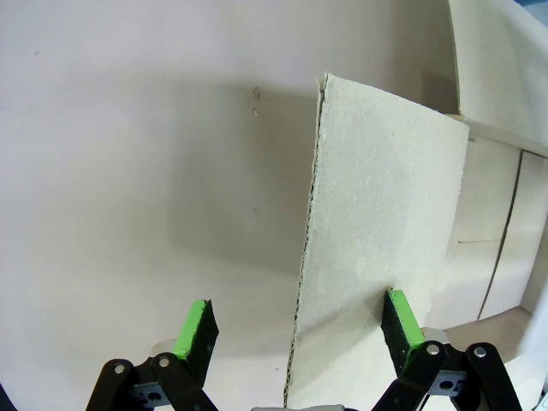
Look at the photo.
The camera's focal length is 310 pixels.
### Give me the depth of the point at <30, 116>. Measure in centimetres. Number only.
19.0

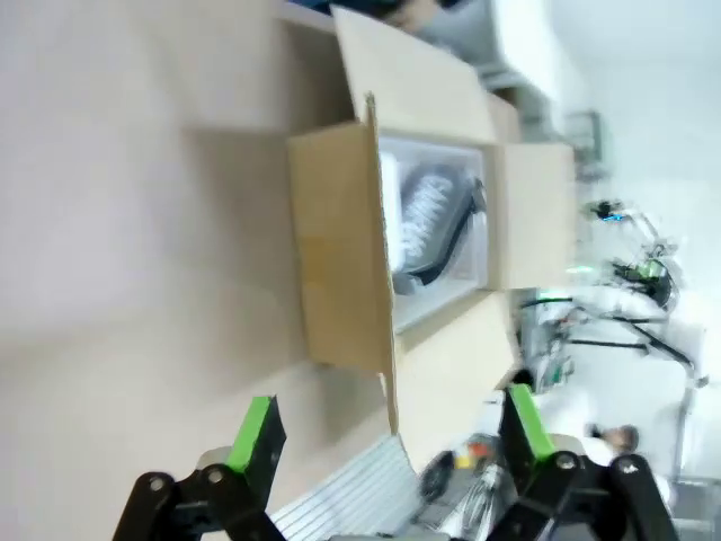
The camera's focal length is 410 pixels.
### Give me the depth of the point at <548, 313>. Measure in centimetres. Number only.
204.2

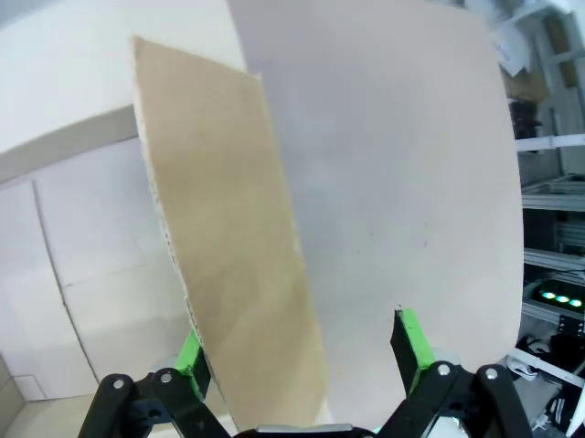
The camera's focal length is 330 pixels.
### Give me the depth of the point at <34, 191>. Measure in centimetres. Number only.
25.8

